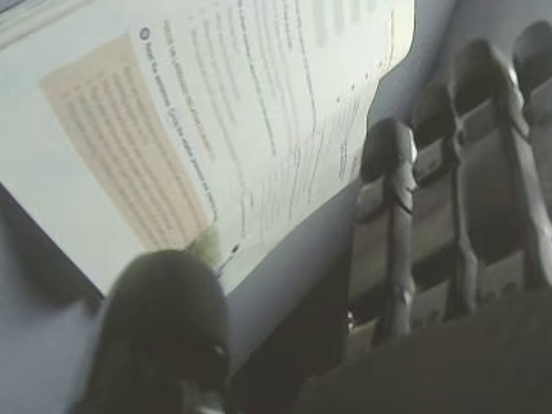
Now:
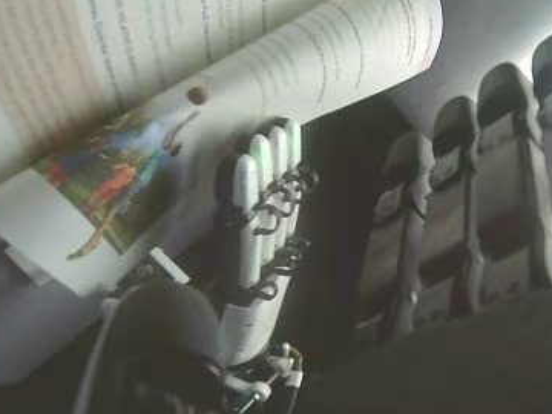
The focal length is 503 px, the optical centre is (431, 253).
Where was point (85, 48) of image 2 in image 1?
[163, 131]
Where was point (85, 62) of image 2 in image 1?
[165, 143]
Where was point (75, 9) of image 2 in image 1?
[150, 99]
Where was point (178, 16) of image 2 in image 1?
[235, 92]
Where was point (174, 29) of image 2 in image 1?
[234, 105]
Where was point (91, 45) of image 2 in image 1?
[168, 128]
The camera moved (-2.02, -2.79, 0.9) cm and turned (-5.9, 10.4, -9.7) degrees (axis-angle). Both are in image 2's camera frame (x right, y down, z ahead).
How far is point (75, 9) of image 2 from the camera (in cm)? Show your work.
Same point in image 1: (150, 99)
Lens distortion: small
Without the rotation = (150, 99) rotated by (5.9, -10.4, 9.7) degrees = (40, -47)
Shift in y = -47 - 9 = -56 px
Pixels from centre = -47 - 253 = -300 px
Depth = (focal length * move down - pixels from centre * move ahead) / shift = (503 * (-2.79) - (-300) * 0.9) / (-56) = (-1403.37 - (-270)) / (-56) = -1133.37 / (-56) = 20.2 cm
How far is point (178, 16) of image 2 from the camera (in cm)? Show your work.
Same point in image 1: (235, 92)
Lens distortion: small
Without the rotation = (235, 92) rotated by (5.9, -10.4, 9.7) degrees = (149, -29)
Shift in y = -29 - 16 = -45 px
Pixels from centre = -29 - 253 = -282 px
Depth = (focal length * move down - pixels from centre * move ahead) / shift = (503 * (-2.79) - (-282) * 0.9) / (-45) = (-1403.37 - (-253.8)) / (-45) = -1149.57 / (-45) = 25.5 cm
